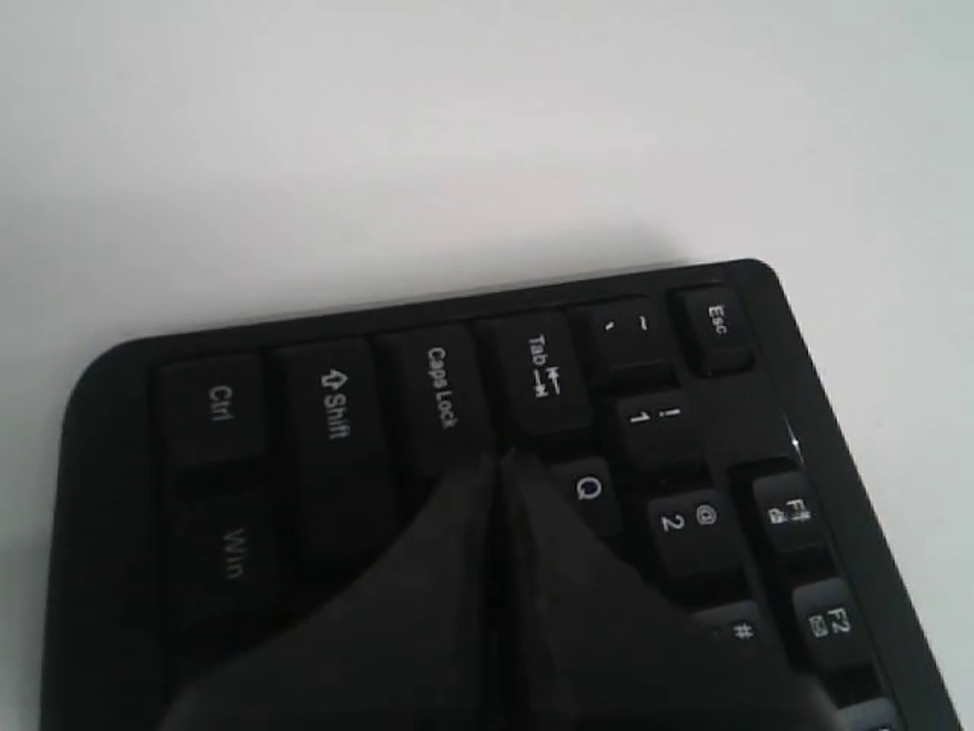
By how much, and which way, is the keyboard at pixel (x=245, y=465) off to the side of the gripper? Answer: 41 mm to the left.
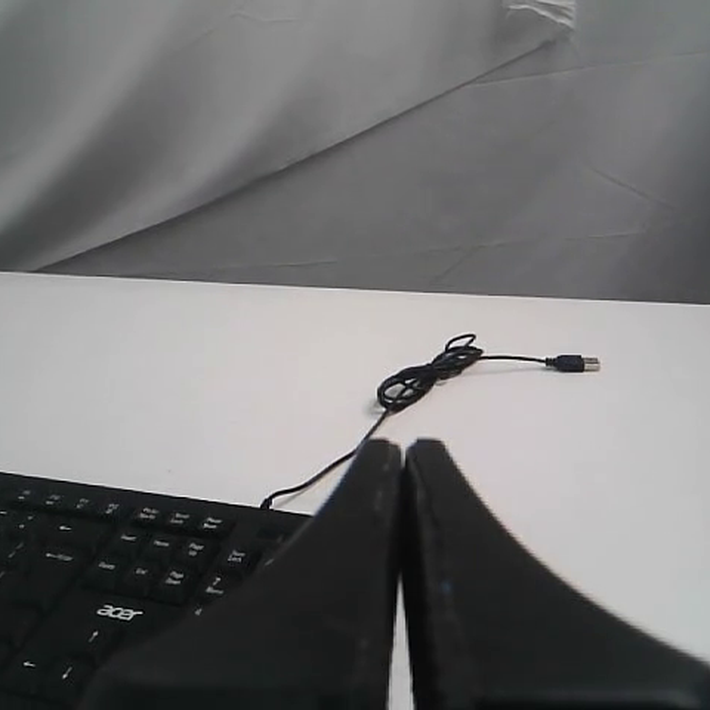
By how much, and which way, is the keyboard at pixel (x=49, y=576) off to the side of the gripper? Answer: 170 mm to the left.
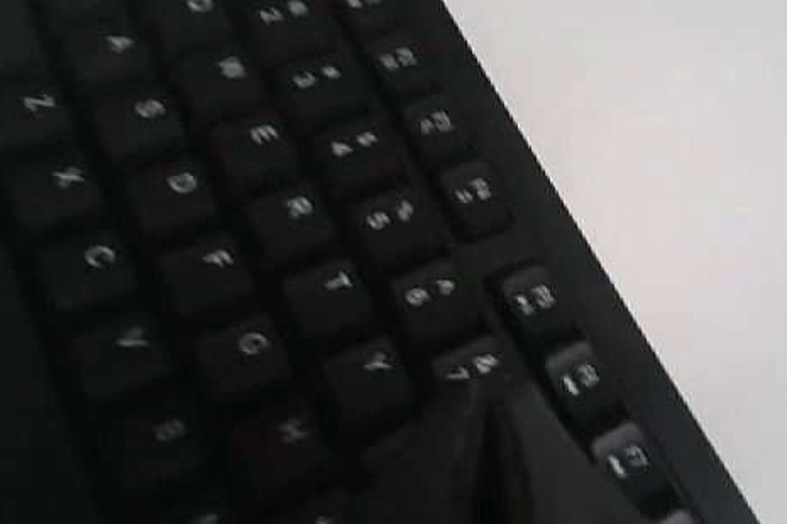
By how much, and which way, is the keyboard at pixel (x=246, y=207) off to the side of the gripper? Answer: 48 mm to the left.
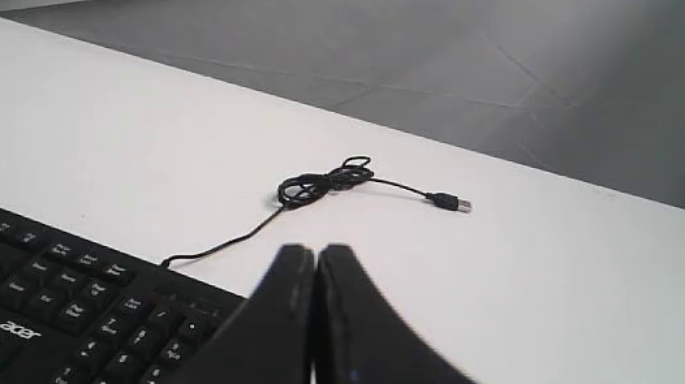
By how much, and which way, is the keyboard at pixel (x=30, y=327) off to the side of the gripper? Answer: 146 mm to the left.
